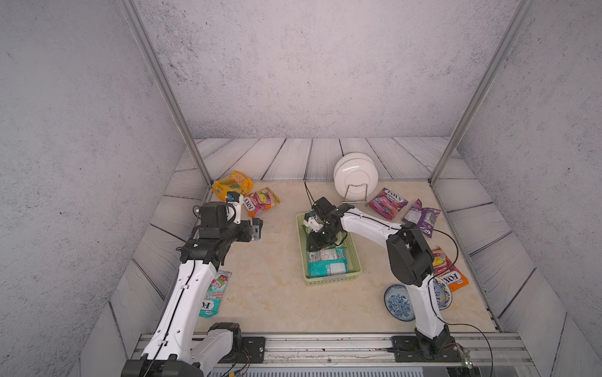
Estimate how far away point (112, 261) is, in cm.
65.6
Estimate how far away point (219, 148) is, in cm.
111.8
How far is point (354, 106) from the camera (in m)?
0.966
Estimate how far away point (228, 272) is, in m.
0.907
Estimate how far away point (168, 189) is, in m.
0.908
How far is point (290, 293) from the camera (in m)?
0.868
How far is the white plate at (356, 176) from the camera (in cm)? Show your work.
Edge pixels: (333, 176), (378, 176)
Physical size ≈ 19.9 cm
Size in pixels = 378 − 333 = 45 px
Focal length ≈ 240 px
Depth = focal length × physical size ÷ size in pixels = 240 × 19.9 ÷ 45 = 106.1 cm
